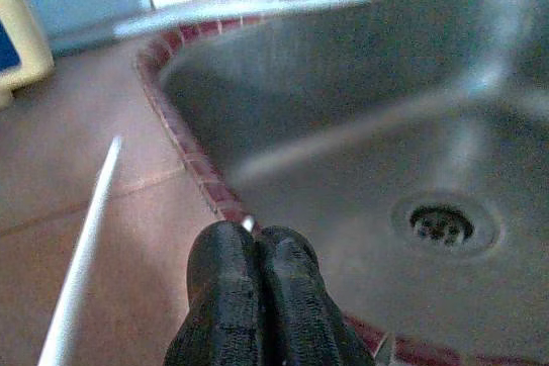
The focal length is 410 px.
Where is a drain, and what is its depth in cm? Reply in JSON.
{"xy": [442, 224], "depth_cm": 34.8}
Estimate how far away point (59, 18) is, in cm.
34.1
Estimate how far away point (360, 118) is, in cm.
40.9
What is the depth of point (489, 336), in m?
0.281
